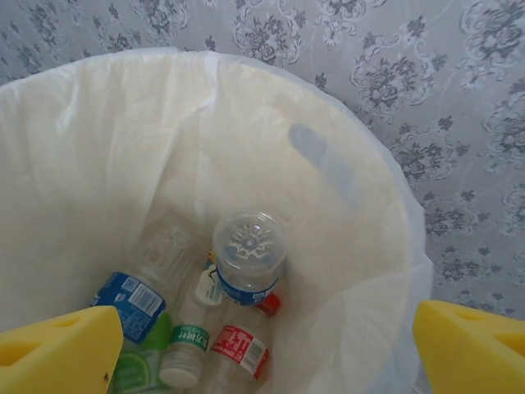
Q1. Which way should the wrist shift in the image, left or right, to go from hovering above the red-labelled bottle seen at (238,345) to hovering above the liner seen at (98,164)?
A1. left

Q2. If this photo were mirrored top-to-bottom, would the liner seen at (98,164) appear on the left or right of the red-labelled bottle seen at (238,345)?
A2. left

